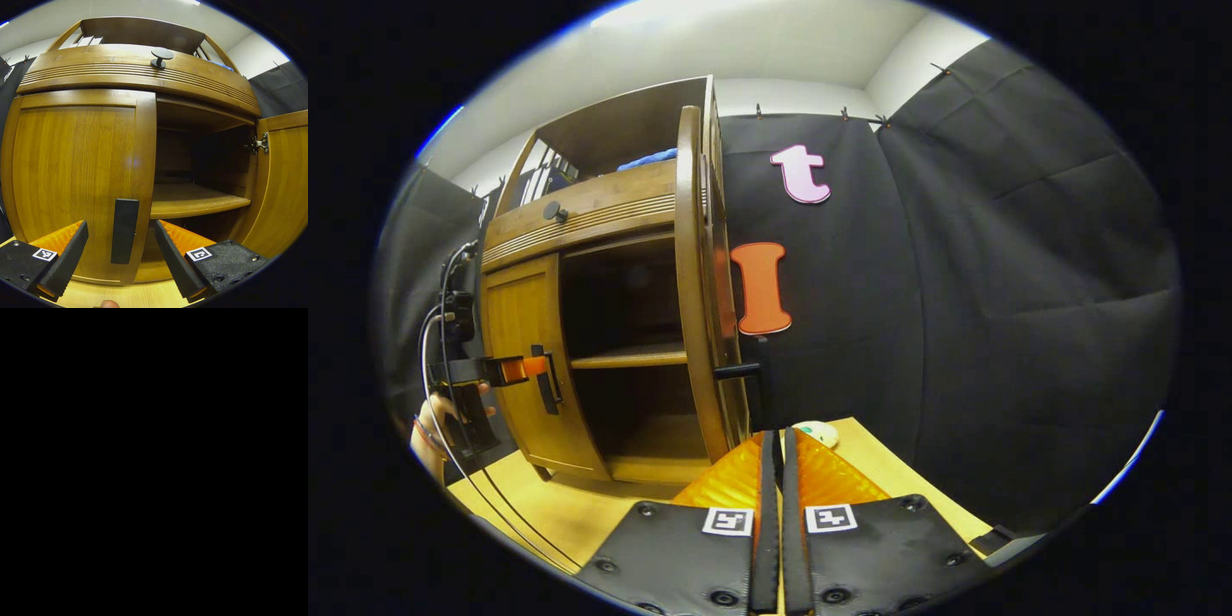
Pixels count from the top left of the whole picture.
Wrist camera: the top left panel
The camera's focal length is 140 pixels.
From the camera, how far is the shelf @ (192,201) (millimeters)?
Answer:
about 301 millimeters
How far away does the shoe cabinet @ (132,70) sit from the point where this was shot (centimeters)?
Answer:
about 19.8 centimeters
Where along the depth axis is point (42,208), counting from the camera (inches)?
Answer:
about 6.0 inches
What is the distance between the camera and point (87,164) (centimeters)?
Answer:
about 17.9 centimeters
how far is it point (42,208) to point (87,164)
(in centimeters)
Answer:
about 12.3 centimeters
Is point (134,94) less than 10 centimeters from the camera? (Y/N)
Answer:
N
